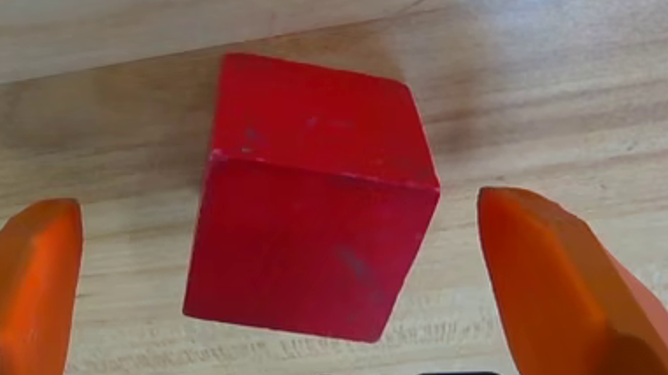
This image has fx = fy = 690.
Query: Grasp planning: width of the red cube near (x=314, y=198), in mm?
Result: I'd put it at 40 millimeters.
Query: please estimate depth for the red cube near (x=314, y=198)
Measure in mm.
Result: The camera is 119 millimeters from the red cube near (x=314, y=198).
